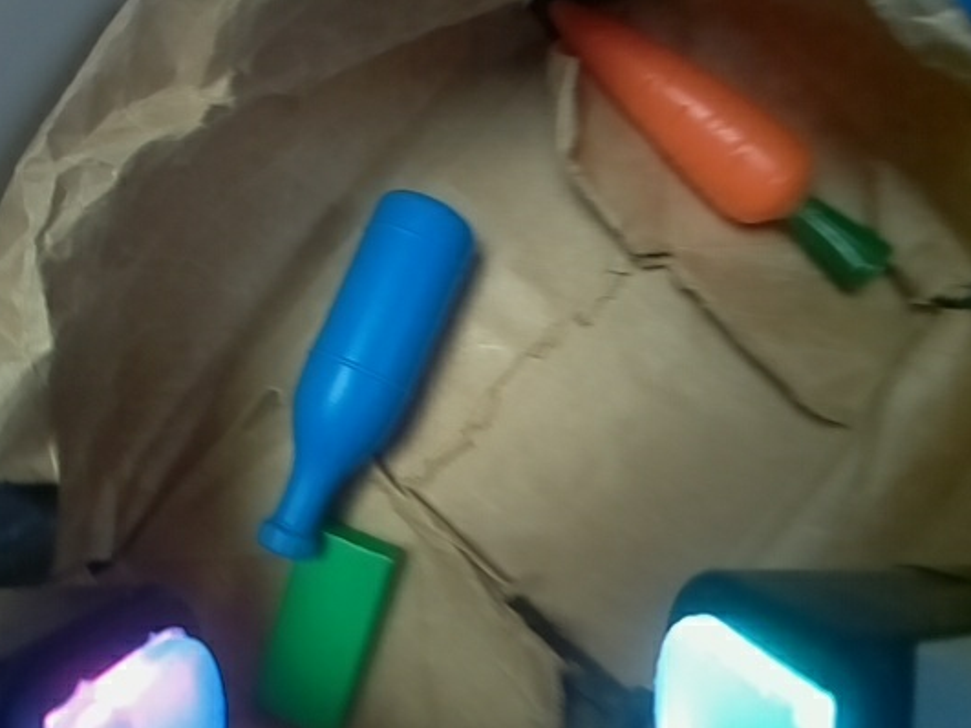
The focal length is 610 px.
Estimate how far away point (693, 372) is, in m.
0.189
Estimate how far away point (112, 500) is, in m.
0.196
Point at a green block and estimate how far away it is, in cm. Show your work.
Position in the image: (328, 628)
Edge pixels: (296, 727), (356, 532)
Size in the image = sqrt((356 - 296)**2 + (727 - 532)**2) = 204 px
Actual size ~ 6.5 cm
Distance from the camera = focal length * actual size / size in the image = 610 * 6.5 / 204 = 19.4 cm
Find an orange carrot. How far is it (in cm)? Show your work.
Position in the image: (686, 114)
Edge pixels: (559, 34), (798, 200)
Size in the image = sqrt((798 - 559)**2 + (200 - 34)**2) = 291 px
Actual size ~ 9.0 cm
Distance from the camera = focal length * actual size / size in the image = 610 * 9.0 / 291 = 18.9 cm
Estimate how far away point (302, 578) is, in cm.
18.6
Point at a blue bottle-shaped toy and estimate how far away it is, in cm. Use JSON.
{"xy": [372, 350], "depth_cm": 17.3}
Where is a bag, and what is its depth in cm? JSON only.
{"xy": [668, 425], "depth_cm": 18.9}
